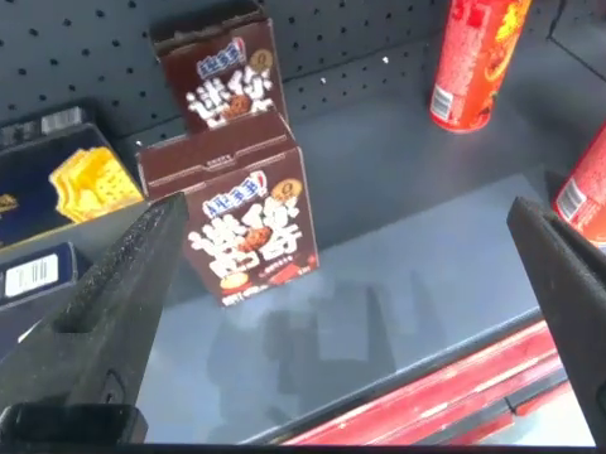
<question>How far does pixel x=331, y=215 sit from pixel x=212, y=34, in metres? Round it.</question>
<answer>Approximately 0.18 metres</answer>
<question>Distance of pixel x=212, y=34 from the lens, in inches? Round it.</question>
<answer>Approximately 13 inches</answer>
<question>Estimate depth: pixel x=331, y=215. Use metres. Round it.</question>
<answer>Approximately 0.40 metres</answer>
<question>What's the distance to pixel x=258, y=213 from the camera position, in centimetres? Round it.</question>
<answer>Approximately 27 centimetres</answer>
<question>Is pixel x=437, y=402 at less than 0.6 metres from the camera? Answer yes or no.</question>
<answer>Yes</answer>
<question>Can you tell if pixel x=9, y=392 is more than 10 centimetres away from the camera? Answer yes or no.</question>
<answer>No</answer>
